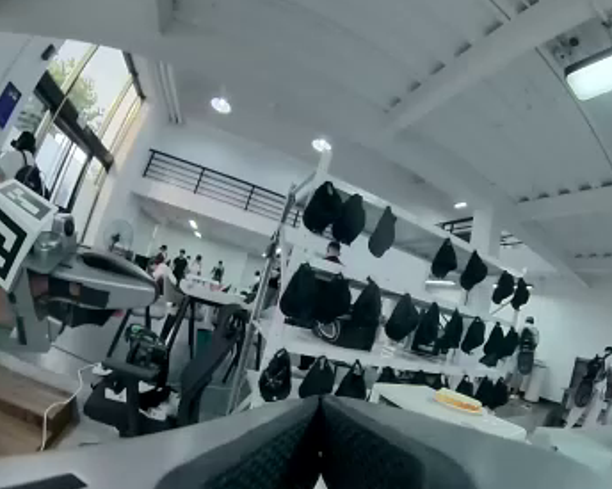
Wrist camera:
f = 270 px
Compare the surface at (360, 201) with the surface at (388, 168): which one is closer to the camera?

The surface at (360, 201).

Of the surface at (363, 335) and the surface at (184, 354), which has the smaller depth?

The surface at (363, 335).

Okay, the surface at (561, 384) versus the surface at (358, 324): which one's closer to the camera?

The surface at (358, 324).

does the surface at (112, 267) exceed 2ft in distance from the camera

No.

